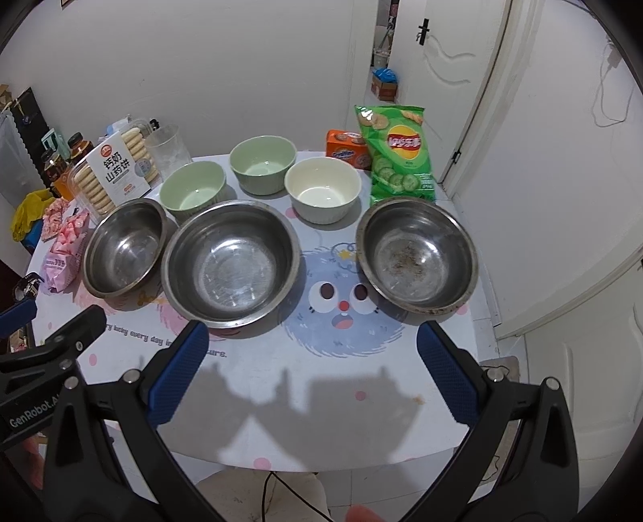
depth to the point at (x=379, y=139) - 14 inches
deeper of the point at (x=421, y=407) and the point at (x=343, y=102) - The point at (x=343, y=102)
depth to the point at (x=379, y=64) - 86 inches
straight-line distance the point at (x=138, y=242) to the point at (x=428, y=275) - 19 inches
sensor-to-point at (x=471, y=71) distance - 32 inches
